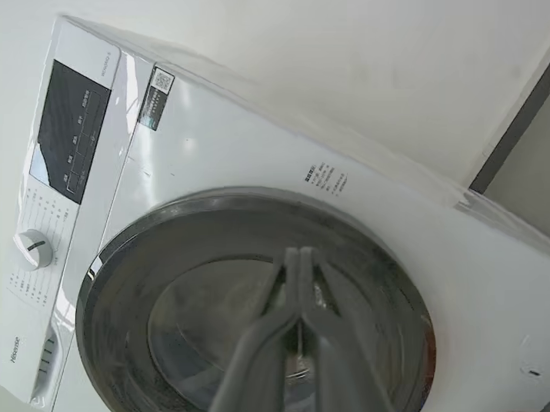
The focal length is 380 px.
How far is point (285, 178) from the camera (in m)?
0.452
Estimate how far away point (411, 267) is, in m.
0.489
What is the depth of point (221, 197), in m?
0.417
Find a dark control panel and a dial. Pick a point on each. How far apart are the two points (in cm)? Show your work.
Dark control panel: pixel (70, 131), depth ~ 45.7 cm
Dial: pixel (35, 249), depth ~ 50.6 cm
Difference across the image ~ 16.4 cm
Depth difference = 50.6 - 45.7 = 4.9 cm
Distance = sqrt(difference across the image**2 + depth difference**2) = sqrt(16.4**2 + 4.9**2) = 17.1 cm
